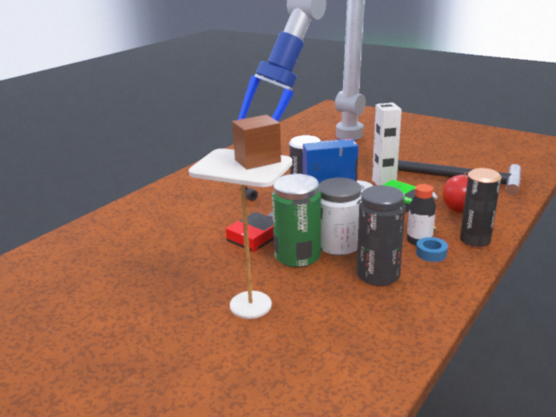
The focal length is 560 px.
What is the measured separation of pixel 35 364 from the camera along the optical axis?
0.762m

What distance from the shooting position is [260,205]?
45.91 inches

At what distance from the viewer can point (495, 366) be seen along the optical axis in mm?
1646

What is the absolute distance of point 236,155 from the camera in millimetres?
752

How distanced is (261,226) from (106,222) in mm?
327

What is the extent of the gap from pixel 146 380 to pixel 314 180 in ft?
1.330

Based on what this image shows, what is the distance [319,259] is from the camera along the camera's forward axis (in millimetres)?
974

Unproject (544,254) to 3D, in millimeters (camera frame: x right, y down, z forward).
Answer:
(1033, 177, 2175)

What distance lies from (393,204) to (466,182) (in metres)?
0.312

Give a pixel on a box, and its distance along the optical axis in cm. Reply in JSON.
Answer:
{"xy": [256, 231], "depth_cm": 101.1}

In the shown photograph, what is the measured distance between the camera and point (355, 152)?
0.991 metres

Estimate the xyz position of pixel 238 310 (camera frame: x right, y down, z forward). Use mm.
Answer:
(-59, 153, 840)

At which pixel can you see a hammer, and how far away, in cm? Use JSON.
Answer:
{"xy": [450, 171], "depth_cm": 124.2}

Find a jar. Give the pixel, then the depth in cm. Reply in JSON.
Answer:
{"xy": [380, 234], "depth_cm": 84.7}

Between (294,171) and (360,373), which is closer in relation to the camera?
(360,373)

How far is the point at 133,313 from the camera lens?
85.6 cm

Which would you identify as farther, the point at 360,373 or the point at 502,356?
the point at 502,356

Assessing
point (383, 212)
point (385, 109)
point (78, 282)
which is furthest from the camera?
point (385, 109)

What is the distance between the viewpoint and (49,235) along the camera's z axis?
42.55 inches

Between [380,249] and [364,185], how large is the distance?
0.352m
